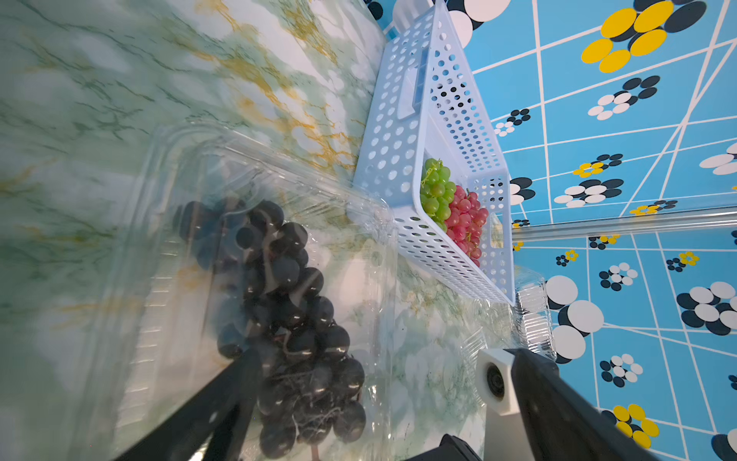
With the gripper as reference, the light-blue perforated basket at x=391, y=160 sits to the right.
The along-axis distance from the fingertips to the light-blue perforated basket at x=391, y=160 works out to 0.158 m.
